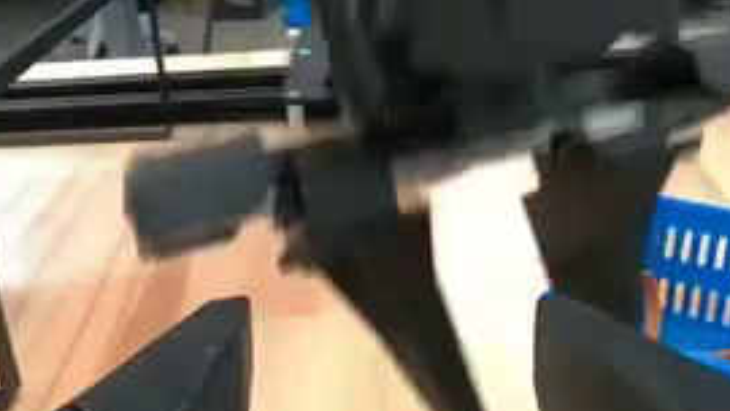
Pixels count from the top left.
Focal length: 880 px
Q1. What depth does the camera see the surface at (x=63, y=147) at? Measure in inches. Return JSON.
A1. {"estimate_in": 25.3}

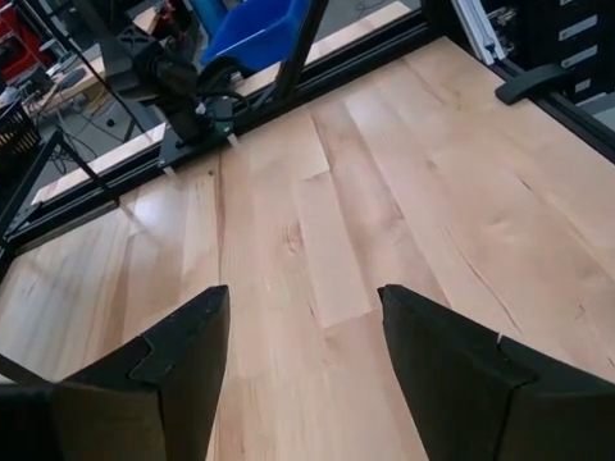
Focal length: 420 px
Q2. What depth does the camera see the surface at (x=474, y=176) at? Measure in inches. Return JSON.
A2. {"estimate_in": 14.5}

